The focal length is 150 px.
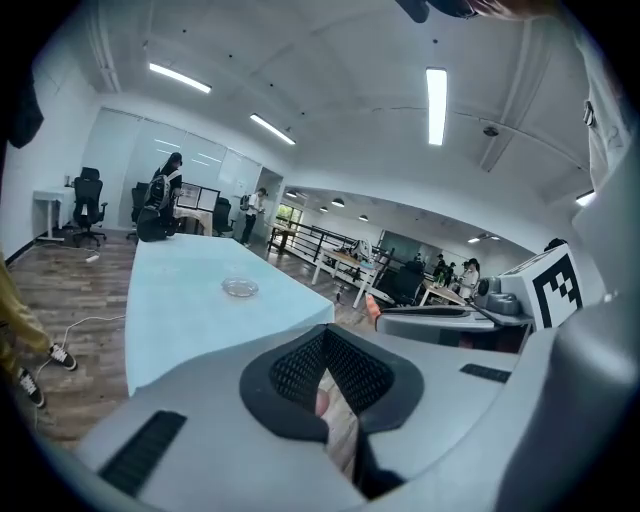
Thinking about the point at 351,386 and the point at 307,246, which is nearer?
the point at 351,386

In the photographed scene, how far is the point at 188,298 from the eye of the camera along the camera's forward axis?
42.9 cm

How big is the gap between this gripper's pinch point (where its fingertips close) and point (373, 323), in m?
0.05

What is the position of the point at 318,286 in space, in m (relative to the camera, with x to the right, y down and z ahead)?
(-0.068, 0.616, 2.846)

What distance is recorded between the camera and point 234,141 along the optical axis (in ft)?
8.84

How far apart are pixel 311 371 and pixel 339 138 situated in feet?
14.54

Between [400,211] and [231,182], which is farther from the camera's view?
[400,211]

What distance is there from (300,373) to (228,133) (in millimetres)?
4213

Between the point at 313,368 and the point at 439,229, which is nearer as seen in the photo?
the point at 313,368

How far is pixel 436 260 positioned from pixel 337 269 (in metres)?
2.65

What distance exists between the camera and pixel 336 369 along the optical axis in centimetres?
8.7

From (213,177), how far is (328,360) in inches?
156.43

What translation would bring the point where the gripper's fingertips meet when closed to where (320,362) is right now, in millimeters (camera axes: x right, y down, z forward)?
(-9, 23, -17)

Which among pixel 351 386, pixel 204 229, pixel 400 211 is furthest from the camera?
pixel 400 211

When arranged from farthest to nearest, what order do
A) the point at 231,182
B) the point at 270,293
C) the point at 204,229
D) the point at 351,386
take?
the point at 231,182 → the point at 204,229 → the point at 270,293 → the point at 351,386

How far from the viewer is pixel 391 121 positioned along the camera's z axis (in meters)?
2.30

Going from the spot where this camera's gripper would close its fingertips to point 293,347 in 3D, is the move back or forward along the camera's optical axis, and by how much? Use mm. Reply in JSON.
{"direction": "back", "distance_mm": 37}

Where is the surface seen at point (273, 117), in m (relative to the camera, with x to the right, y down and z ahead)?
(-1.117, -3.157, 2.683)

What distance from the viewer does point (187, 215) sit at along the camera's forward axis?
2082 millimetres

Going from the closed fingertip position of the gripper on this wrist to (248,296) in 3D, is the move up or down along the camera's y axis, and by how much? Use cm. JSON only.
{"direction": "down", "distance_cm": 12.8}

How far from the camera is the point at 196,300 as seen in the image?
44.2 cm

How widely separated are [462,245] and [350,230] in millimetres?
3160

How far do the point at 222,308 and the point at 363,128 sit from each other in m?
3.97

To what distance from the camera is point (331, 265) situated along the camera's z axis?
149.70 inches

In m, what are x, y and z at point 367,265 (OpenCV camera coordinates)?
(0.717, 0.176, 2.326)

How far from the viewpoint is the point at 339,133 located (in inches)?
121.72

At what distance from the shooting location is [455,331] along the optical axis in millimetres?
85
